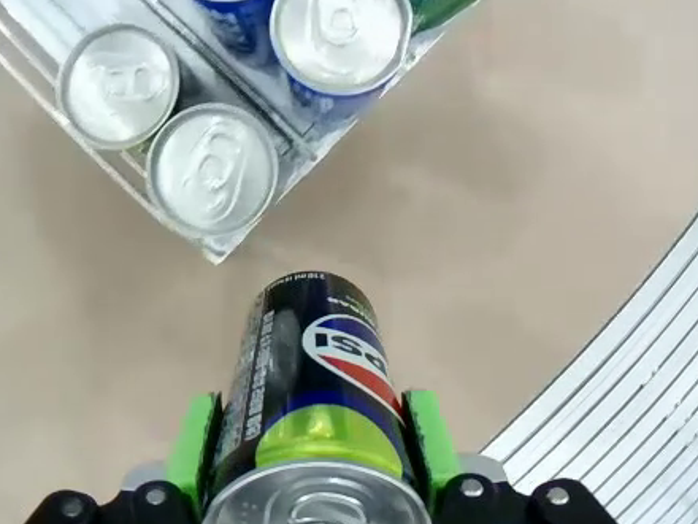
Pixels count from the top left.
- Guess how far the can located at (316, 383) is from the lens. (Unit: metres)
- Depth: 0.128 meters.
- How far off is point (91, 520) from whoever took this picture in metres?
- The camera is 0.091 meters from point (91, 520).
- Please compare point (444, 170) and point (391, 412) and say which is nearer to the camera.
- Point (391, 412) is nearer.
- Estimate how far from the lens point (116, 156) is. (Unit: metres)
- Roughly 0.333 meters from the viewpoint.
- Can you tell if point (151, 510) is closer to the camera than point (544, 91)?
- yes
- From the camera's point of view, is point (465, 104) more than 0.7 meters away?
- no
